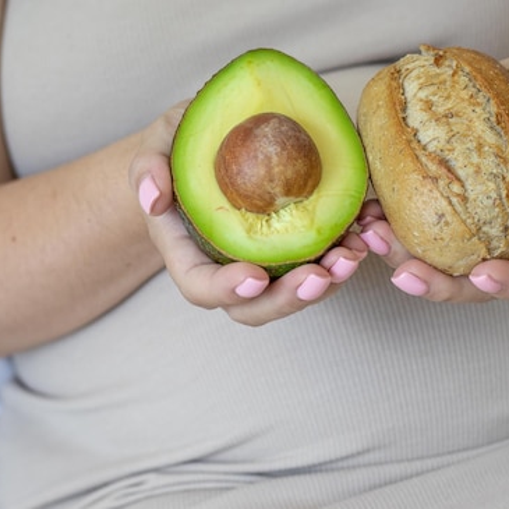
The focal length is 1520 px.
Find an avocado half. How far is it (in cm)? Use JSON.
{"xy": [293, 219], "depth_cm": 67.2}
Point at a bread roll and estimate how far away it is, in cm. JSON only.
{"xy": [455, 158], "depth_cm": 68.5}
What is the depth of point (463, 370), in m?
0.800
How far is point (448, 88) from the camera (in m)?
0.704
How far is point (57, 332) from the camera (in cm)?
84.6
